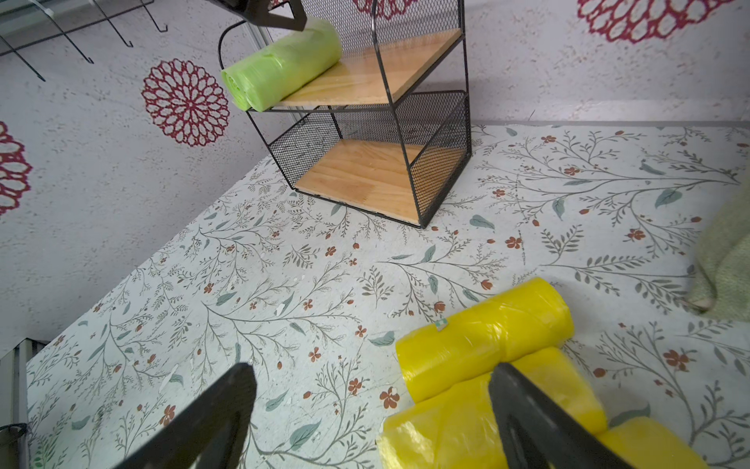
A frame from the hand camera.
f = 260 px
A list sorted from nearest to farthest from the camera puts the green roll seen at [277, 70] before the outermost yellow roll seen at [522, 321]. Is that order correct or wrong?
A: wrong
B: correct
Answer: A
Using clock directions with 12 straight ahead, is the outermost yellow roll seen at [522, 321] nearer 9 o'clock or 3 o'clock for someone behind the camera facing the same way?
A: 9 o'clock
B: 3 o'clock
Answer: B
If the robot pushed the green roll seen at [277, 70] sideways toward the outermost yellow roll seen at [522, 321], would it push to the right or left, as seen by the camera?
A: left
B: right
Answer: B
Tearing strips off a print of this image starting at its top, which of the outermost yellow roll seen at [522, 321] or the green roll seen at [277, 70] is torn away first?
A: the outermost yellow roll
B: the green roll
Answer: B
